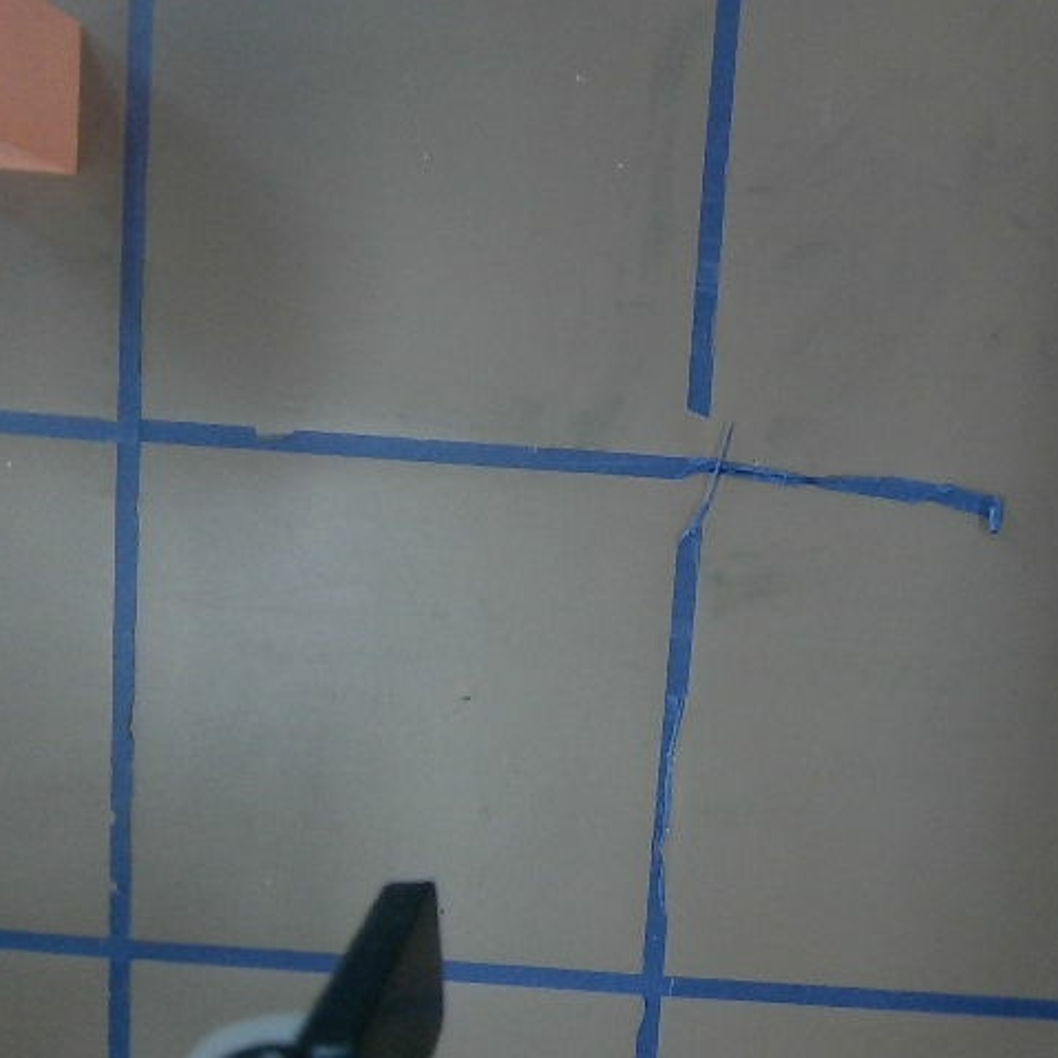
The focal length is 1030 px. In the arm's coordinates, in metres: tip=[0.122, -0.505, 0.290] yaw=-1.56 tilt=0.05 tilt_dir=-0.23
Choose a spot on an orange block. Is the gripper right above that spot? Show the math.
Orange block: pixel (18, 47)
Where the gripper would land: (695, 626)
Offset right in the picture ≈ -0.254 m
Offset up in the picture ≈ 0.238 m
Picture right, in the arm's axes = (cos(yaw), sin(yaw)) = (cos(-1.56), sin(-1.56)) = (0.011, -1.000)
Picture up, in the arm's axes = (-sin(yaw), cos(yaw)) = (1.000, 0.011)
Move = offset right × picture right + offset up × picture up = -0.254 × (0.011, -1.000) + 0.238 × (1.000, 0.011) = (0.235, 0.257) m
Goal = tip + move = (0.122, -0.505) + (0.235, 0.257) = (0.357, -0.248) m
Length of the move = √(0.235² + 0.257²) = 0.348 m
Lined up (within 0.02 m)? 0.348 ≥ 0.02, so no
